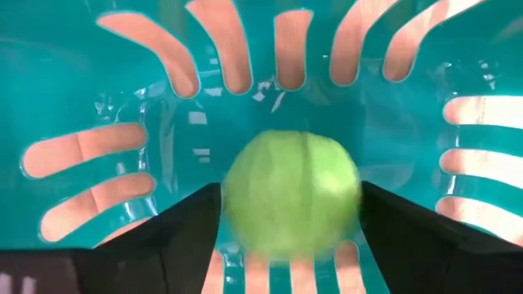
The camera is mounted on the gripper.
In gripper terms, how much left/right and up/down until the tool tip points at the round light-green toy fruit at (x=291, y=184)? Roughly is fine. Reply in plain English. Adjust 0cm left and 1cm up.
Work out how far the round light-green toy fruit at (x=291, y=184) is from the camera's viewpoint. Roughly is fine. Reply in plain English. Estimated at 10cm.
